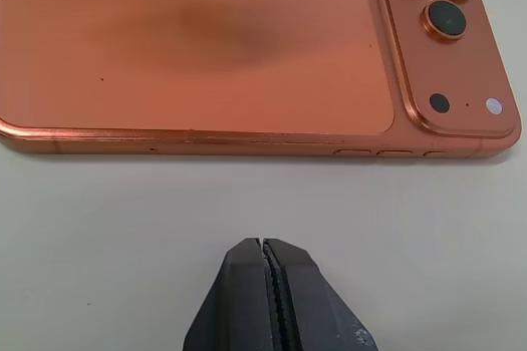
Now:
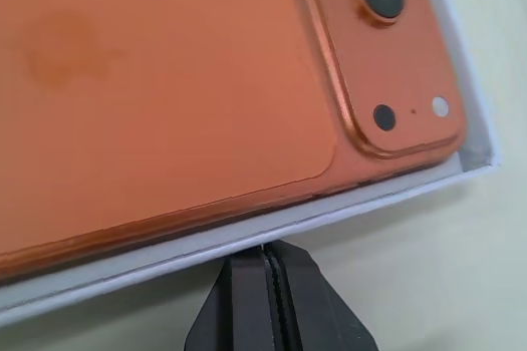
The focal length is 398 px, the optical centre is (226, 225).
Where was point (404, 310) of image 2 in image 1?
out of view
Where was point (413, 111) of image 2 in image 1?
moved
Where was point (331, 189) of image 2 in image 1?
moved
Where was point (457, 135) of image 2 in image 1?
moved
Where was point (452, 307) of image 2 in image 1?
out of view
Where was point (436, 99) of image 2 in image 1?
moved
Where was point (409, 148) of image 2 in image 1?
moved
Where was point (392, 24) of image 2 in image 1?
moved
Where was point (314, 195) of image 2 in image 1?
moved
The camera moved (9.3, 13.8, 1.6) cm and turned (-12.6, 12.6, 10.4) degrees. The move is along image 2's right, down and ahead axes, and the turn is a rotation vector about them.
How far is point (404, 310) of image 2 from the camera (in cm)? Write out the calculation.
Same point in image 1: out of view, so can't triangulate
Depth ≈ 12.2 cm
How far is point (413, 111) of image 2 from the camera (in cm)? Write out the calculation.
Same point in image 1: it moved, so can't triangulate
Depth ≈ 10.4 cm
